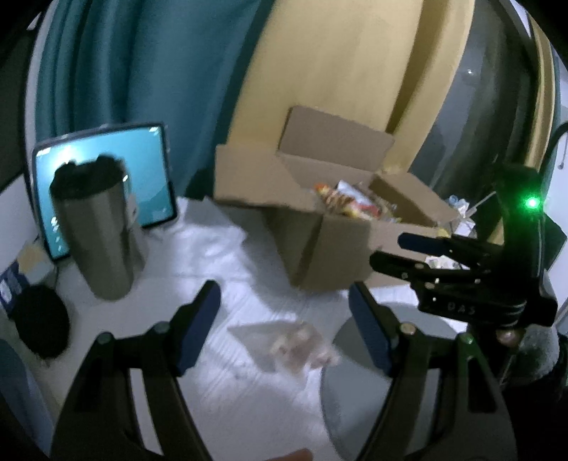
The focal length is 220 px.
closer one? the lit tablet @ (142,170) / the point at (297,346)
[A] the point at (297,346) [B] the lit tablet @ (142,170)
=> [A]
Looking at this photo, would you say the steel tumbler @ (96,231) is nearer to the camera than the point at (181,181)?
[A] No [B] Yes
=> [B]
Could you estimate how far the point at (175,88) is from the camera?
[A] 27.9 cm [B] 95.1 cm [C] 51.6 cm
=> [A]
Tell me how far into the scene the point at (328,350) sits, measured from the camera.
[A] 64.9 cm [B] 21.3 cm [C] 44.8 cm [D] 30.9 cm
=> [B]
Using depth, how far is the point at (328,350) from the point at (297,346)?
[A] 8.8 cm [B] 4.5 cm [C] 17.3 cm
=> [B]
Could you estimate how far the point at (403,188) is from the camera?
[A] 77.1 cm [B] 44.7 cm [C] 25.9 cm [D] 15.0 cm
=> [B]
